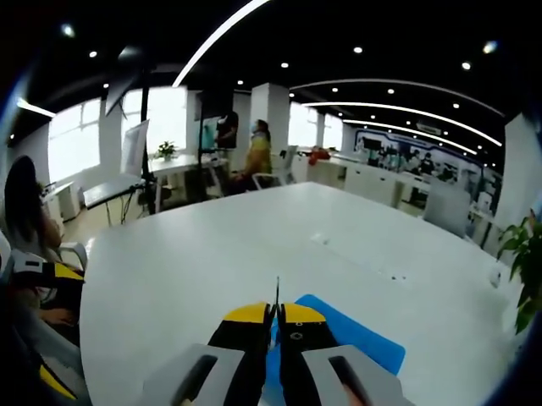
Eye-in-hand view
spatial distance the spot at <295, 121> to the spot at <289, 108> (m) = 1.20
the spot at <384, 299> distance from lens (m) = 0.27
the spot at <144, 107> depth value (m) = 0.53
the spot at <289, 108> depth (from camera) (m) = 3.82
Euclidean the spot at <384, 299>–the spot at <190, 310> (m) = 0.34
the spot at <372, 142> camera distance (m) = 4.30
